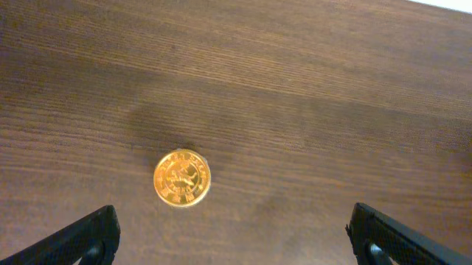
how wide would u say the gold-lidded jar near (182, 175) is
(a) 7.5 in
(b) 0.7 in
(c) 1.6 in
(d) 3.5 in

c

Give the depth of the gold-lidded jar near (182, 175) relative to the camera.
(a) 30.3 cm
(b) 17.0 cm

b

